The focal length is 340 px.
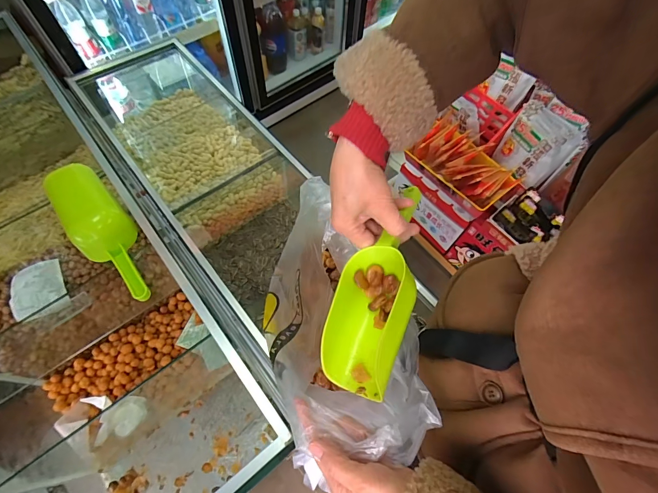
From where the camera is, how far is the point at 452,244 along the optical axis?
1271mm

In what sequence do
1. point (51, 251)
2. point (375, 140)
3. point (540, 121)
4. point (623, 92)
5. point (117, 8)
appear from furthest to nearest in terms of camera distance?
point (117, 8) → point (540, 121) → point (51, 251) → point (375, 140) → point (623, 92)

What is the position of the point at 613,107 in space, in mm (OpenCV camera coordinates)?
(187, -92, 230)

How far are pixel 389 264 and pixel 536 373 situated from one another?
193mm

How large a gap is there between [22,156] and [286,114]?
4.301 ft

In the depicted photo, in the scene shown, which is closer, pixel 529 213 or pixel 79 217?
pixel 79 217

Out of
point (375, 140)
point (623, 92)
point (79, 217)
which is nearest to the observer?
point (623, 92)

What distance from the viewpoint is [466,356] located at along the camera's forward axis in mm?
350

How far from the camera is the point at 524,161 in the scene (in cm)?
87.8

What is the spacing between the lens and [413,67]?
284mm

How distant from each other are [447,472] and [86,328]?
0.540 m

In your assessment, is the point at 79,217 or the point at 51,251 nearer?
the point at 79,217

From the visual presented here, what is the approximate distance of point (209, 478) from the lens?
1.757ft

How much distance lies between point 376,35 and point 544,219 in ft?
2.402

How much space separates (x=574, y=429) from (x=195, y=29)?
154.6 cm

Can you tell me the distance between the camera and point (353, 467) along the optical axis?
28.9 centimetres

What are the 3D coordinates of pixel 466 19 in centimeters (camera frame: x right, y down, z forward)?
(11.4, -18.8, 28.7)

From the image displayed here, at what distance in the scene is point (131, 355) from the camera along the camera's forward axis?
55.5cm

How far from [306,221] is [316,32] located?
1.530 metres

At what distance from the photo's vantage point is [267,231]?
0.846 metres

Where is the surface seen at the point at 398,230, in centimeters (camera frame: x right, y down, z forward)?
(6.9, -1.6, 33.9)

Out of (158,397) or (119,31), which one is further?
(119,31)

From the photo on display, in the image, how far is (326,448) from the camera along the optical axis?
0.300 meters
